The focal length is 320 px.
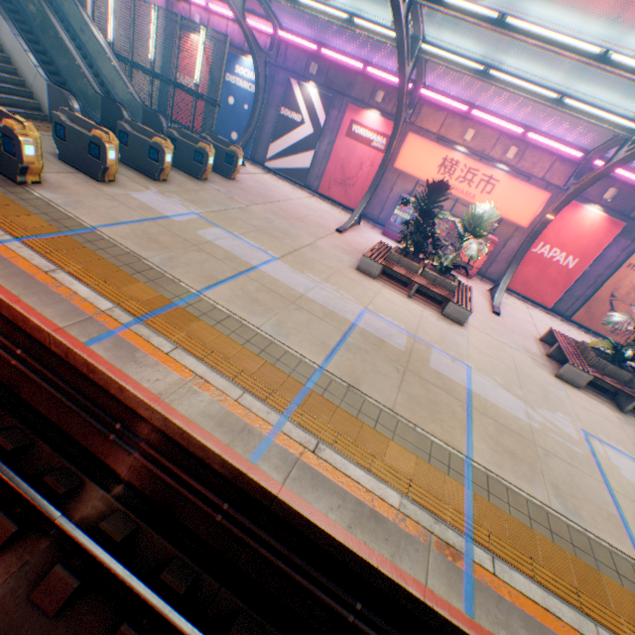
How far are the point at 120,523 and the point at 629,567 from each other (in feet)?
24.8

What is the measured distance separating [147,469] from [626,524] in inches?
322

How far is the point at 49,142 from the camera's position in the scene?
10.2 metres

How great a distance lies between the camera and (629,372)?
32.2 feet

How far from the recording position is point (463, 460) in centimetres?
552

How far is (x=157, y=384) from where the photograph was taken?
15.0ft

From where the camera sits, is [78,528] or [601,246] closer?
[78,528]

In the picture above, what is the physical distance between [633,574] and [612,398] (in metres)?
6.75

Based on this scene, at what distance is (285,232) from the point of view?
1136 centimetres

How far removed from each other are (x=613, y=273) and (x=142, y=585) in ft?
60.8

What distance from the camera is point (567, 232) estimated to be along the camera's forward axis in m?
13.8

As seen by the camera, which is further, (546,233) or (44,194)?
(546,233)

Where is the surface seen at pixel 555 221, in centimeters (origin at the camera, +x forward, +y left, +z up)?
(1379, -1032, 416)

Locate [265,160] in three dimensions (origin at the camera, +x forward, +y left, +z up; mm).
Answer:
(18031, 2958, 8931)

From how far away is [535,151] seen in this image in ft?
43.5

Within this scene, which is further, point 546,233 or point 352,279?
point 546,233

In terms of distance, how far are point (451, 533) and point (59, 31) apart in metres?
20.2

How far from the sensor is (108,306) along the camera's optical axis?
5449 millimetres

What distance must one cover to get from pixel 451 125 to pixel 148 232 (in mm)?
13466

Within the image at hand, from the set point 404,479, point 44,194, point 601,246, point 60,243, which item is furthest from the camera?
point 601,246

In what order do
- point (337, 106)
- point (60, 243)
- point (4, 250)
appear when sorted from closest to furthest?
1. point (4, 250)
2. point (60, 243)
3. point (337, 106)

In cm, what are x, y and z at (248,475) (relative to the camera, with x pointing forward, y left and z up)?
(401, 87, -200)

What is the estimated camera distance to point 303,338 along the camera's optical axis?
6.65 meters
